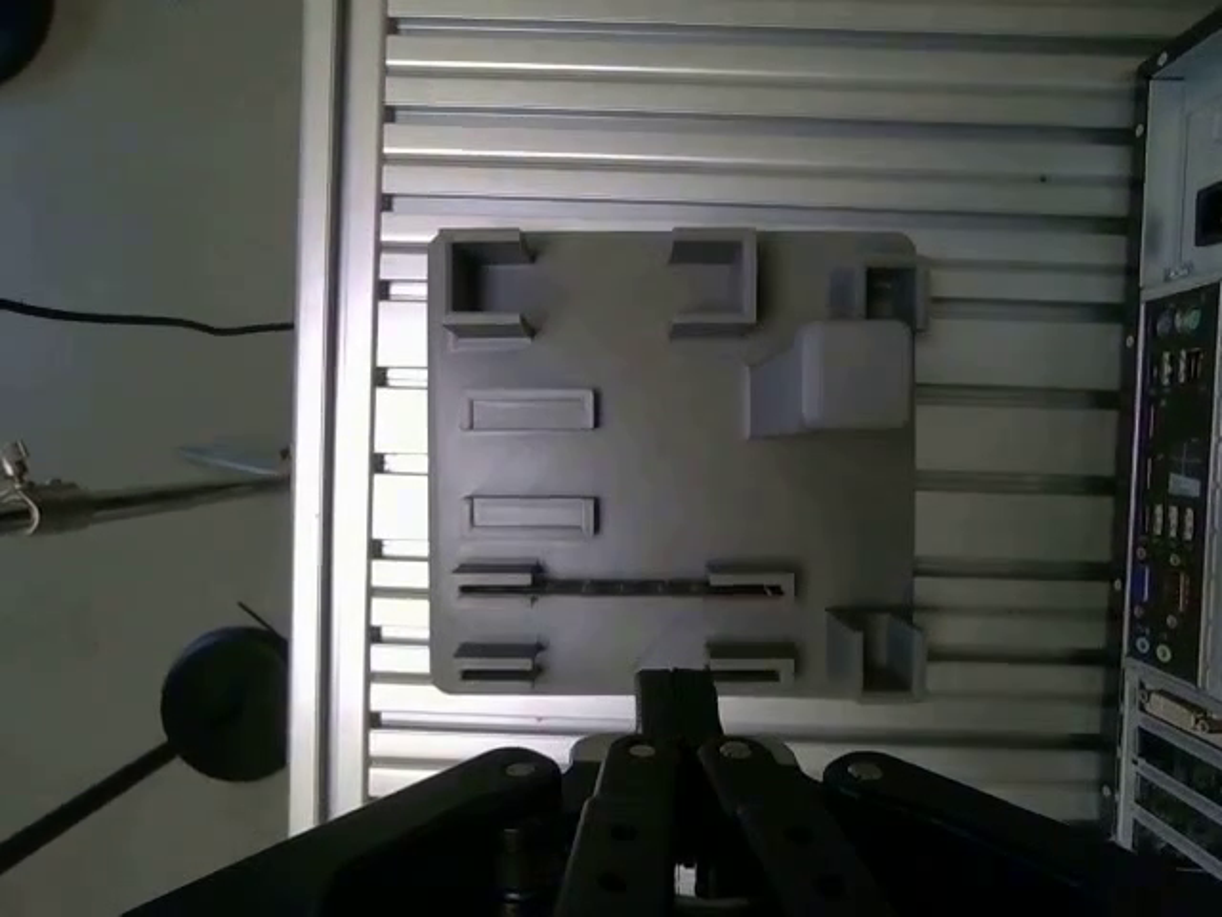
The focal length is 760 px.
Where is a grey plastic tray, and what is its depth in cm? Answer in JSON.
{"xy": [673, 478], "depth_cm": 33.5}
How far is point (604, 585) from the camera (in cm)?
33.4
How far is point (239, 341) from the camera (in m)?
1.136
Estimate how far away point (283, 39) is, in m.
1.124
